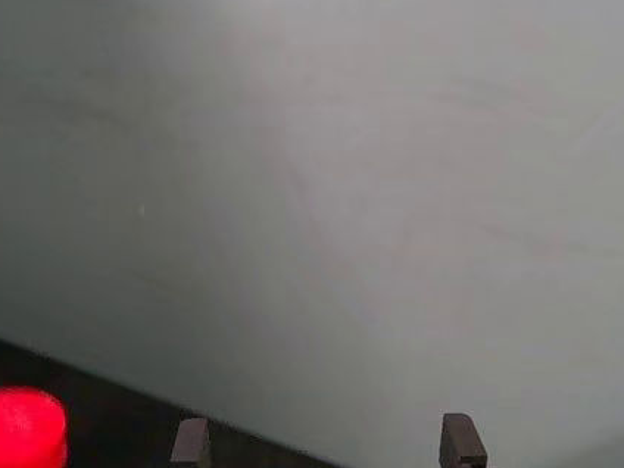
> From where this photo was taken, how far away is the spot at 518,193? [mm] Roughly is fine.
about 636 millimeters
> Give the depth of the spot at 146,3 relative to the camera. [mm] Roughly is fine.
about 668 millimeters
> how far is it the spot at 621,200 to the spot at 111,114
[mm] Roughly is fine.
about 594 millimeters
